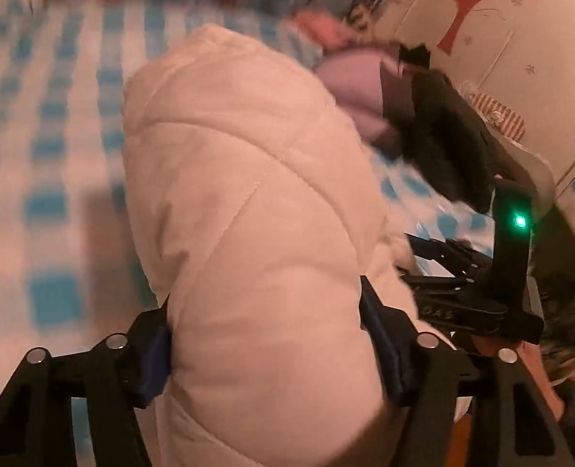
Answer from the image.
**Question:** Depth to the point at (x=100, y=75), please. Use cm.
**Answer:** I'd say 43.2 cm.

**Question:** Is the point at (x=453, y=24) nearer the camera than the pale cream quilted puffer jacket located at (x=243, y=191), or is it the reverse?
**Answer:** Pretty sure it's the pale cream quilted puffer jacket located at (x=243, y=191).

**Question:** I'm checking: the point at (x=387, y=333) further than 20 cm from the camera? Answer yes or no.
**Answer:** no

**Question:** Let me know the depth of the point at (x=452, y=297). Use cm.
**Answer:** 19.2 cm from the camera.

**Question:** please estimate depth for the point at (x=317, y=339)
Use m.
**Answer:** 0.085 m, roughly.

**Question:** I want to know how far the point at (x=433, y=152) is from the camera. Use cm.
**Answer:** That's 59.4 cm.

